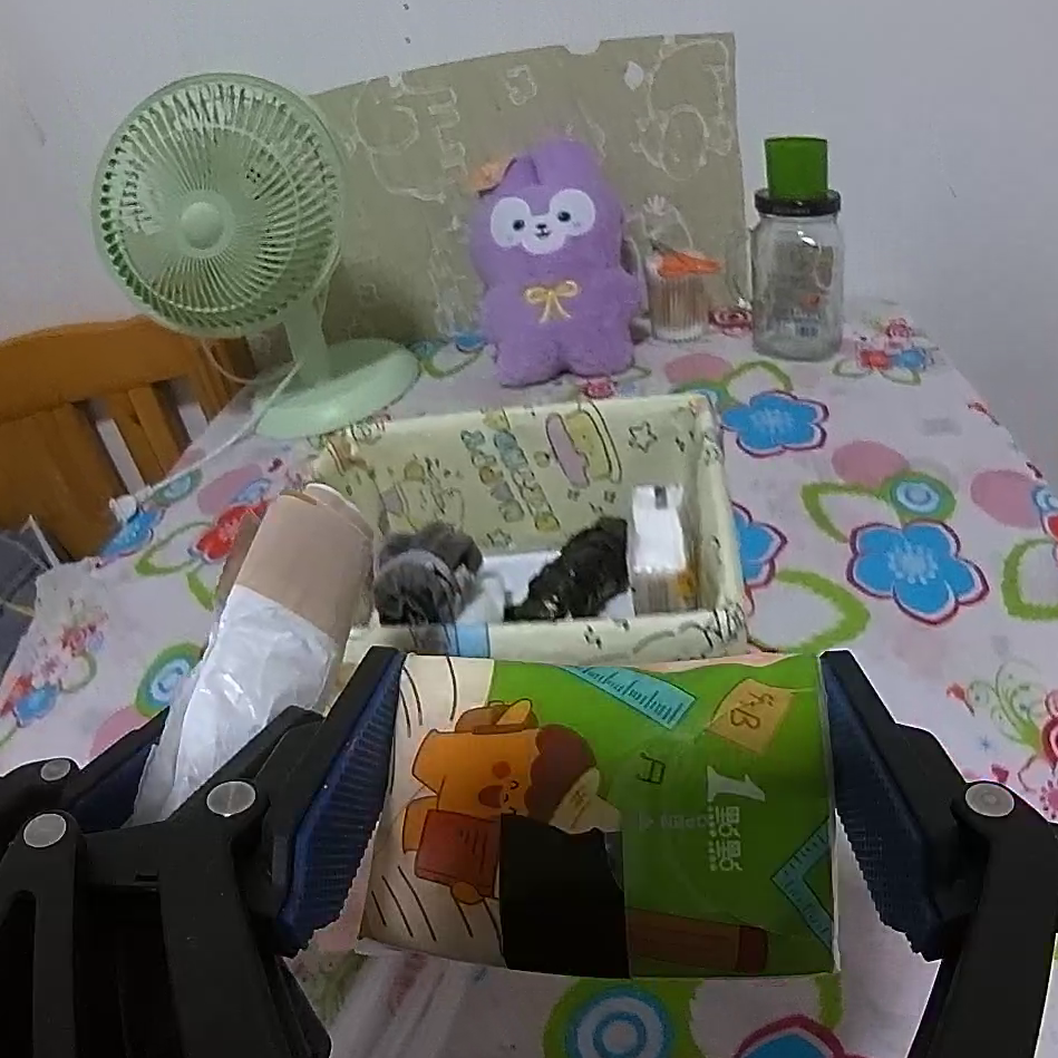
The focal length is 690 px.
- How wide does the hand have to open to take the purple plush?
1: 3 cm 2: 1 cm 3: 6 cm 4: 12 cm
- 4
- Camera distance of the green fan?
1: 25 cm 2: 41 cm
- 2
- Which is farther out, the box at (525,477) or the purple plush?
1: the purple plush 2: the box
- 1
